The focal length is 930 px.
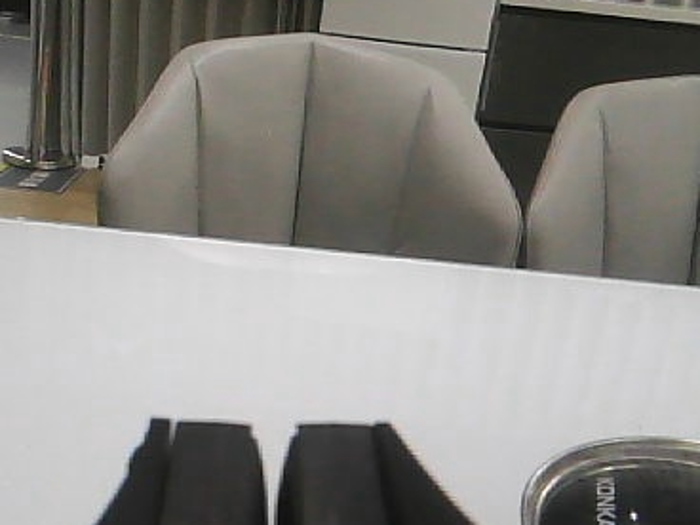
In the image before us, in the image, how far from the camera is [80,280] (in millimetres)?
747

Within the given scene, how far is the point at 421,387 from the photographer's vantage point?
639mm

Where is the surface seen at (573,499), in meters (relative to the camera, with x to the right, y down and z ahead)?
(0.083, 0.089, 0.358)

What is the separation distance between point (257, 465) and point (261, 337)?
58.8 centimetres

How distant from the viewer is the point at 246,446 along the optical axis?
10.2 centimetres

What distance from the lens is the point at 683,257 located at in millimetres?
1204

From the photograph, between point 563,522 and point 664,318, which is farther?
point 664,318

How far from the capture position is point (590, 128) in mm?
1156

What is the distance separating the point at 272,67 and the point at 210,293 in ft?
1.470

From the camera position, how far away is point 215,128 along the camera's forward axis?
107.9 cm

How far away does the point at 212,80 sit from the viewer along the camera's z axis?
1082mm

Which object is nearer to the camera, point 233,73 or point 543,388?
point 543,388

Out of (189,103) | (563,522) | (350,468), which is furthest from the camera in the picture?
(189,103)

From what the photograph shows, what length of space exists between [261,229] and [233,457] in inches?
40.24

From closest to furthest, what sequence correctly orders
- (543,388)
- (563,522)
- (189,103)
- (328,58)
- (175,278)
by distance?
(563,522) < (543,388) < (175,278) < (189,103) < (328,58)

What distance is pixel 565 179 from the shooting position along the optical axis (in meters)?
1.112

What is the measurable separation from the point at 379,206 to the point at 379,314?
0.371m

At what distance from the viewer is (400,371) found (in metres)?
0.658

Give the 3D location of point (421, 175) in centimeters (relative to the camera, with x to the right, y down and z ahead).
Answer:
(8.3, -10.1, 110.1)

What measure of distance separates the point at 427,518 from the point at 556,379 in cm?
61.4

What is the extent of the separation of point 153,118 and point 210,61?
0.113 metres

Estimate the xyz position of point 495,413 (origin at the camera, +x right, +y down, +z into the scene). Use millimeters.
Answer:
(94, 98, 615)

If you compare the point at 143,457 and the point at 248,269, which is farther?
the point at 248,269
